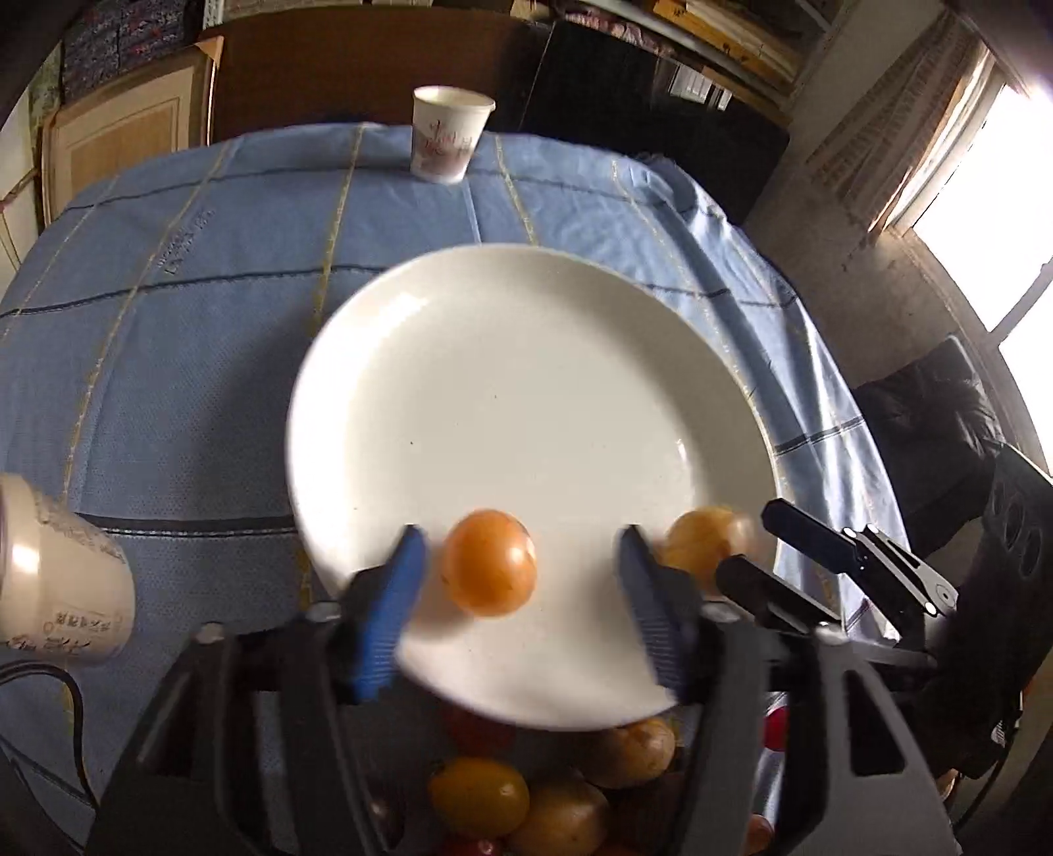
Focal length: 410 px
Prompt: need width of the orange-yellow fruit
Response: About 0.034 m.

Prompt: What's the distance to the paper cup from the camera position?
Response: It's about 0.271 m away.

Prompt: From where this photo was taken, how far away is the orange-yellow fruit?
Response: Roughly 0.128 m from the viewpoint.

